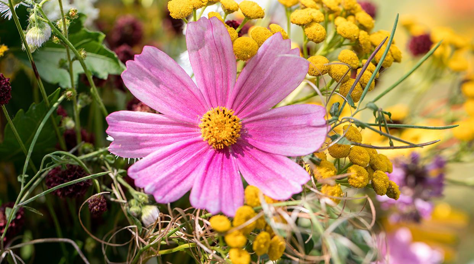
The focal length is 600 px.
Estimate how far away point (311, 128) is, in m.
0.20
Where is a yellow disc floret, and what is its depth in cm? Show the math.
Pixel: (220, 127)
Endpoints: (207, 111), (232, 143)
Size in pixels = sqrt((232 - 207)**2 + (143 - 111)**2) = 41 px
Physical size ~ 1.5 cm
Distance from the camera = focal length * physical size / size in pixels = 600 * 1.5 / 41 = 22.0 cm
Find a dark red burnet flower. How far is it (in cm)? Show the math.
Pixel: (67, 177)
Endpoints: (46, 177), (91, 184)
Size in pixels = sqrt((91 - 46)**2 + (184 - 177)**2) = 46 px
Physical size ~ 1.6 cm
Distance from the camera = focal length * physical size / size in pixels = 600 * 1.6 / 46 = 20.9 cm
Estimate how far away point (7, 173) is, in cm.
26.5
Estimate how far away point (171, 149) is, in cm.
20.5
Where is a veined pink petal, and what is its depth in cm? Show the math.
Pixel: (145, 133)
Endpoints: (108, 134), (198, 130)
Size in pixels = sqrt((198 - 108)**2 + (134 - 130)**2) = 90 px
Physical size ~ 3.0 cm
Distance from the camera = focal length * physical size / size in pixels = 600 * 3.0 / 90 = 20.0 cm
